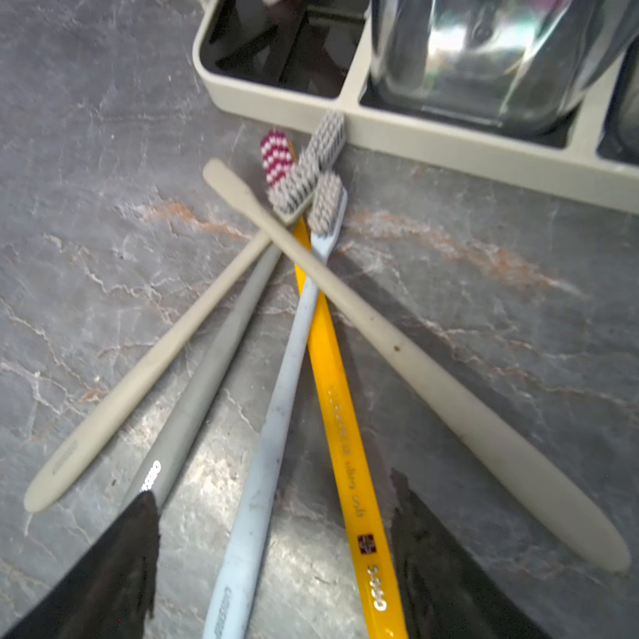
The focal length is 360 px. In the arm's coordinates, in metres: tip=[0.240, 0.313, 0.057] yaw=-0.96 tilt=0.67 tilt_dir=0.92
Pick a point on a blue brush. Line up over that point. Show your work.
Blue brush: at (273, 421)
Going straight down, the gripper lands at: (301, 472)
Offset right in the image ~ -0.008 m
Offset up in the image ~ 0.019 m
Image right, in the arm's axes = (cos(yaw), sin(yaw)) = (cos(-0.96), sin(-0.96)) = (0.574, -0.819)
Image up, in the arm's axes = (-sin(yaw), cos(yaw)) = (0.819, 0.574)
Move = offset right * image right + offset up * image up = -0.008 * (0.574, -0.819) + 0.019 * (0.819, 0.574) = (0.011, 0.017) m
Goal = tip + move = (0.240, 0.313) + (0.011, 0.017) = (0.251, 0.330) m
Distance to move = sqrt(0.011**2 + 0.017**2) = 0.02025 m
Lined up to begin with (within 0.02 m)? 0.02025 >= 0.02, so no
